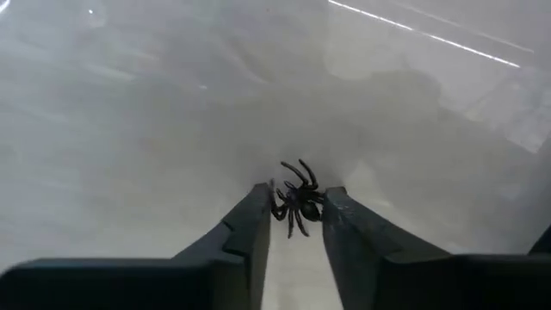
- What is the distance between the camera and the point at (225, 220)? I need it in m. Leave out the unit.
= 0.076
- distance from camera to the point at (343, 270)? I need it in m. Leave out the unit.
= 0.084
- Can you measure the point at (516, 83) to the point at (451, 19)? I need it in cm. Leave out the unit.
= 3.2
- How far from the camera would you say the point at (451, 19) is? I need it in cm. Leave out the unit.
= 8.2
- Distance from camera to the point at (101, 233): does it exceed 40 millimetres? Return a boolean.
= True
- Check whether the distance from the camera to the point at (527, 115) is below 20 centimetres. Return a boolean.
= True
